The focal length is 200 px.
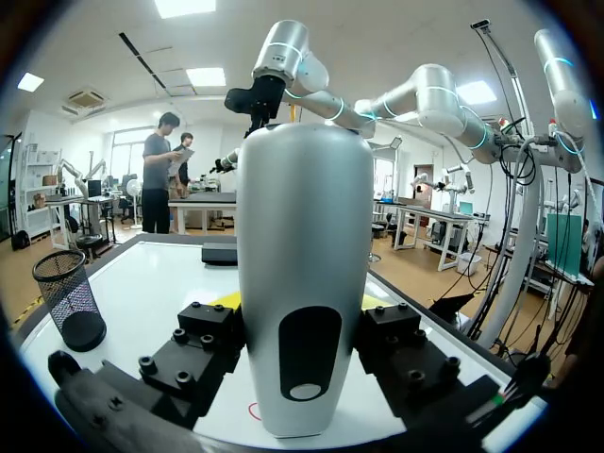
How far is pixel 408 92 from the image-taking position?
41.2 cm

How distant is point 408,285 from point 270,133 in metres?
2.26

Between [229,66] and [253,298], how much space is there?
3.16 m

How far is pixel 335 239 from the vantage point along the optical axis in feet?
0.22

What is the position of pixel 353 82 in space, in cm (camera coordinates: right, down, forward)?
(79.6, -214.7, 247.4)

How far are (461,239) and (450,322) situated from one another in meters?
2.23

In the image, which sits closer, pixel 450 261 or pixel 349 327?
pixel 349 327

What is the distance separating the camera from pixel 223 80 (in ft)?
8.03

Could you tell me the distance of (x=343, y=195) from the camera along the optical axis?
2.68 inches

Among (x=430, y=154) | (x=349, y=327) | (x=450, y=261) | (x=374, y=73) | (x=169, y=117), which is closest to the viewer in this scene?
(x=349, y=327)

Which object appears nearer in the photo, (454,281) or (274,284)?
(274,284)

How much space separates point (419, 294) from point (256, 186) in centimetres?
209.9

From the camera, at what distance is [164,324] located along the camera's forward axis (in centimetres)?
17.9

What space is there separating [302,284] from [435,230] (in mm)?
3908

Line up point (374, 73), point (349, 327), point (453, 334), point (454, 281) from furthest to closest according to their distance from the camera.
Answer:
point (374, 73)
point (454, 281)
point (453, 334)
point (349, 327)

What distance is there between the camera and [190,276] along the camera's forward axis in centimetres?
31.2

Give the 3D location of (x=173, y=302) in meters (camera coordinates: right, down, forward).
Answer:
(-0.186, 0.118, 0.228)

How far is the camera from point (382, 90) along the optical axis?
8.252ft

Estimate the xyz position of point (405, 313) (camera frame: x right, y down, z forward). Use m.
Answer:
(0.046, 0.042, 0.074)

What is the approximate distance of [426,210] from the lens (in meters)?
2.79

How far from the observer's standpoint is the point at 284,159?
0.213 feet

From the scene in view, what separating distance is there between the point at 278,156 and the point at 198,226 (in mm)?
3872
